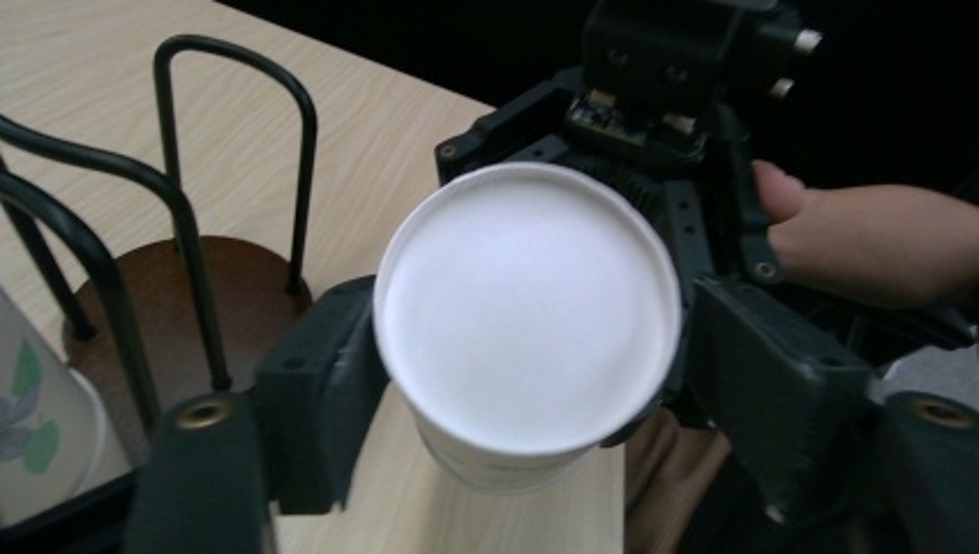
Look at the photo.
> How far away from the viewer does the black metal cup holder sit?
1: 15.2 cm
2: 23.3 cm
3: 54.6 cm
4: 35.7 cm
2
